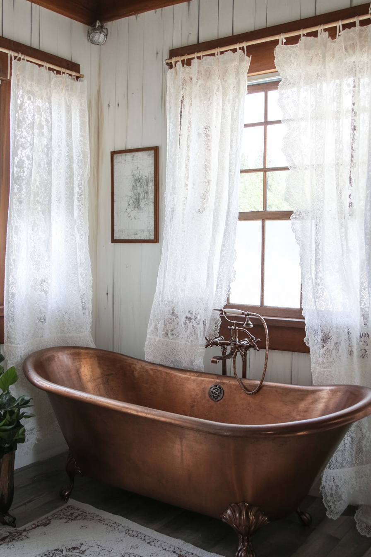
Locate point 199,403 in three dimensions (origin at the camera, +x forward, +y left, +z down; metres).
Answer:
(2.73, -0.08, 0.68)

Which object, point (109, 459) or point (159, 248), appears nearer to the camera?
point (109, 459)

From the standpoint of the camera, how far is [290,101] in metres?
2.54

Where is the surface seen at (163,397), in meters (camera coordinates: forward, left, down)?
(2.87, 0.12, 0.68)

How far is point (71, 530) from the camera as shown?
233 cm

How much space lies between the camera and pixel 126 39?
3377 millimetres

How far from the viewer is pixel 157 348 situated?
2941 millimetres

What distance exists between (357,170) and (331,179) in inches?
5.1

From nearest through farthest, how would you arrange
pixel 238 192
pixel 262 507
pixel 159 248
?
pixel 262 507, pixel 238 192, pixel 159 248

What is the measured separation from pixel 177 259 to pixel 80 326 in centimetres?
78

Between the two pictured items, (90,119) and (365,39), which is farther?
(90,119)

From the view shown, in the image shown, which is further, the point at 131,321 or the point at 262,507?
the point at 131,321

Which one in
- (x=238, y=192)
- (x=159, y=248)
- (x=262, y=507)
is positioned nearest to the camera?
(x=262, y=507)

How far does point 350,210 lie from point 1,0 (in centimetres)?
230

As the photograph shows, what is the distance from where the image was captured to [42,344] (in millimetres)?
3002

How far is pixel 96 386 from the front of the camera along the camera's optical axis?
2947 mm

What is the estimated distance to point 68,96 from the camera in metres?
3.12

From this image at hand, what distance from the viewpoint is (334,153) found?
2.44m

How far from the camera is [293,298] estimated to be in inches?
113

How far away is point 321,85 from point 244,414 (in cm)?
171

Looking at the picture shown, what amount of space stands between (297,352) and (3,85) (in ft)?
7.51

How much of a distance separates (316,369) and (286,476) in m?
0.63

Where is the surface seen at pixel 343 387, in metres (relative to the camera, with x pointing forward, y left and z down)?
(2.28, -0.72, 0.50)
